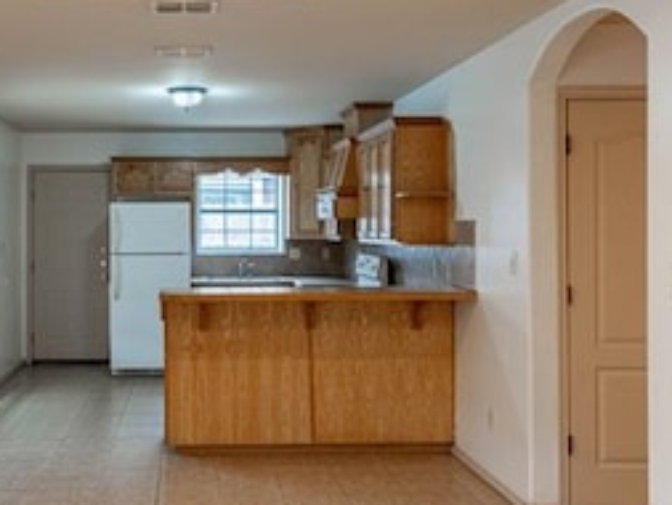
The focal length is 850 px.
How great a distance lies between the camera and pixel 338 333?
521 cm

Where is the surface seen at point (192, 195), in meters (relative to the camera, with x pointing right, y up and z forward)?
(-1.41, 0.56, 8.08)

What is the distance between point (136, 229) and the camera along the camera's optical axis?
7596 millimetres

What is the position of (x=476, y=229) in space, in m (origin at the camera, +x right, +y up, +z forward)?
(0.76, 0.13, 4.97)

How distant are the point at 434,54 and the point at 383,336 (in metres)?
1.69

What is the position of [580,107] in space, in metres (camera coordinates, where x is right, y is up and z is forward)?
(1.11, 0.68, 4.17)

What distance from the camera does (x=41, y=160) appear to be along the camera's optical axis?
801 centimetres

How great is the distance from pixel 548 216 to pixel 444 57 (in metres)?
1.22

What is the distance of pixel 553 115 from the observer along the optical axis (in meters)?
4.14

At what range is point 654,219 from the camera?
10.3ft

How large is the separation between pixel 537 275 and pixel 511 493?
44.3 inches

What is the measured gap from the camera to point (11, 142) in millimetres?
7529

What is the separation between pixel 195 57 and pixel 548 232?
6.63ft

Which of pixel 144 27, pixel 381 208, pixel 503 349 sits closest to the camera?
pixel 144 27

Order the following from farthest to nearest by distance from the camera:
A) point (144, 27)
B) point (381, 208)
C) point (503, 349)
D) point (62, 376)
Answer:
point (62, 376)
point (381, 208)
point (503, 349)
point (144, 27)

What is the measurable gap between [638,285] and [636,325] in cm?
19

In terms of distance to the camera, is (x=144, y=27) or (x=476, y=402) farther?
(x=476, y=402)

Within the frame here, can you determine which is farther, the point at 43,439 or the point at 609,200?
the point at 43,439

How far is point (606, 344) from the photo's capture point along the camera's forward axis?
168 inches

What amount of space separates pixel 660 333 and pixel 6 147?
5.96 meters

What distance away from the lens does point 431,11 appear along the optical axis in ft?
12.5

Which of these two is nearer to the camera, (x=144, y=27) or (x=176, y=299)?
(x=144, y=27)

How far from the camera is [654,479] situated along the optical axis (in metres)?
3.18
